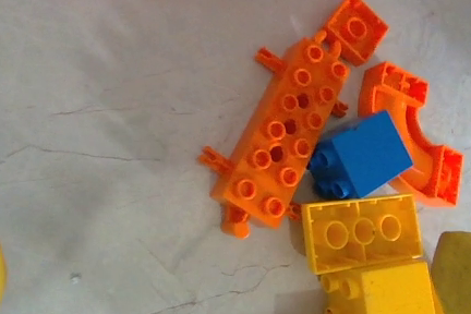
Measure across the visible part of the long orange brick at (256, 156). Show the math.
Actual size ≈ 11.9 cm
Edges: (222, 226), (320, 29)
Apparent size = √((320 − 222)² + (226 − 29)²) = 220 px
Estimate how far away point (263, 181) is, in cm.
20.1
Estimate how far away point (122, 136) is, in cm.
20.3
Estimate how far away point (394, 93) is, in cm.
24.1
